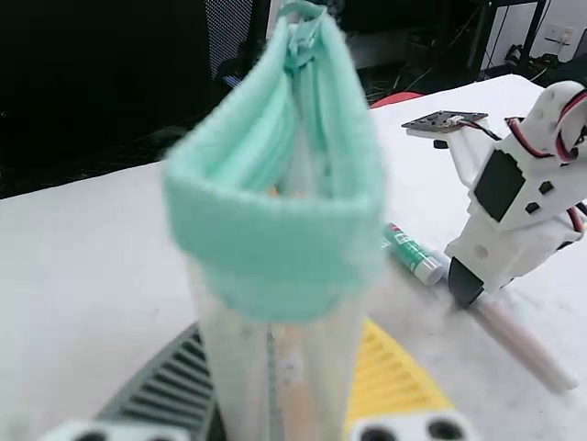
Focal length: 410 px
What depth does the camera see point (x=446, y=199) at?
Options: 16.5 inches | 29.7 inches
16.5 inches
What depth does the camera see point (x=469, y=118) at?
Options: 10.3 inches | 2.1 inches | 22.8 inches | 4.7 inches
10.3 inches
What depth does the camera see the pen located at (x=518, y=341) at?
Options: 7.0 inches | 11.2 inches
11.2 inches
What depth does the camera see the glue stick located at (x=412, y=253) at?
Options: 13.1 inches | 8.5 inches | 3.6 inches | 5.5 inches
13.1 inches
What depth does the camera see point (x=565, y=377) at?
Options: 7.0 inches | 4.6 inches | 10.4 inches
10.4 inches
